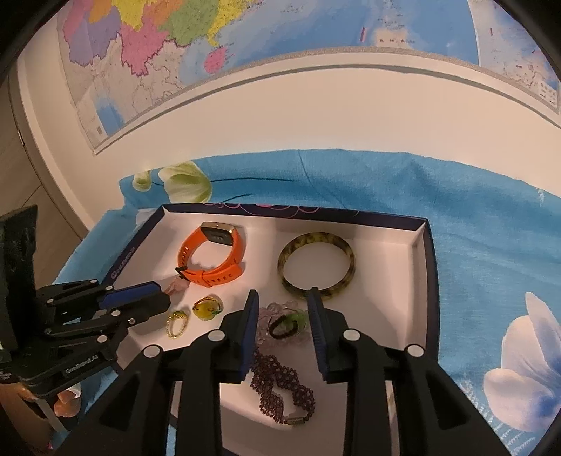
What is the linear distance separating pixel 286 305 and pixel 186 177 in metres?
0.26

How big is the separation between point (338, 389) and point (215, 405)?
9.1cm

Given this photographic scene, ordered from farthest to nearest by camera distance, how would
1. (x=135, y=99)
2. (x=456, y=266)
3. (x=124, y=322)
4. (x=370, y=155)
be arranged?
(x=135, y=99)
(x=370, y=155)
(x=456, y=266)
(x=124, y=322)

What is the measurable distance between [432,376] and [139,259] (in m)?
0.28

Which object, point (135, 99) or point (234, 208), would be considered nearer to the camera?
point (234, 208)

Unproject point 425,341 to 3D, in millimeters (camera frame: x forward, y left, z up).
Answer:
(95, -84, -58)

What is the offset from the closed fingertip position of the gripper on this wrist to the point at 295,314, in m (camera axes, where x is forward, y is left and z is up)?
(0.002, -0.008, -0.009)

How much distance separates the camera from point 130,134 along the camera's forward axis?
30.0 centimetres

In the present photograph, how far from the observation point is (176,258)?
21.5 cm

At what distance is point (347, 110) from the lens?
7.04 inches

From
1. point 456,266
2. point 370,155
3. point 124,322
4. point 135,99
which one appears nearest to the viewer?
point 124,322

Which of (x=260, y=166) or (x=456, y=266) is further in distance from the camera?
(x=260, y=166)

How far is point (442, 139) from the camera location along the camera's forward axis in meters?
0.15

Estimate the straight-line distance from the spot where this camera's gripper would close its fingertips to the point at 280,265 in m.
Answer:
0.05

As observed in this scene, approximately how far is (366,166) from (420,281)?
0.13m

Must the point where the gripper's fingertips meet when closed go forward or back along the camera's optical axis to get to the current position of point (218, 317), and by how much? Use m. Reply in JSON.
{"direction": "forward", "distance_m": 0.028}

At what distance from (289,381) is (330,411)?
3.3 centimetres

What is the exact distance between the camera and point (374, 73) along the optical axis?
0.14 meters

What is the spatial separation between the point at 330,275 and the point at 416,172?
137 mm

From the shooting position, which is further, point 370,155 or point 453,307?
point 370,155

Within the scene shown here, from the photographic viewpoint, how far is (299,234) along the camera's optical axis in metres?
0.19

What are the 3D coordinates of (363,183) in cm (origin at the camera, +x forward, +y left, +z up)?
(20.3, -8.3, 6.1)

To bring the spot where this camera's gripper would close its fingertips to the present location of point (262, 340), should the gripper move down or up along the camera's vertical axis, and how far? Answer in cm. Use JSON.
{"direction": "down", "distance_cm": 2.9}

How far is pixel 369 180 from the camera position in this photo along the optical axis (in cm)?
20.0

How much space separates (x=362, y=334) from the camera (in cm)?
7.7

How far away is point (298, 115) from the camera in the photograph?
202 millimetres

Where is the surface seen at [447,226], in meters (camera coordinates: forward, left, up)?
(0.164, -0.163, 0.016)
